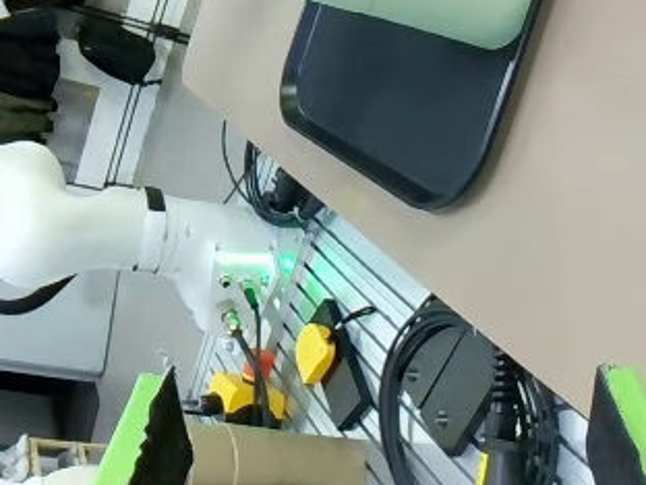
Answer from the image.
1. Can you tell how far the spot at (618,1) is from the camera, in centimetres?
39 centimetres
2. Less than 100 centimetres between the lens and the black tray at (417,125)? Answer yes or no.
Yes
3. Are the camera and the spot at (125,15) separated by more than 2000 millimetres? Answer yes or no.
Yes
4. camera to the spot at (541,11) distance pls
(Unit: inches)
17 inches
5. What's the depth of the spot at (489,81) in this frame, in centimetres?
48 centimetres
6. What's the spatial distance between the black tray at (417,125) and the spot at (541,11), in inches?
5 inches
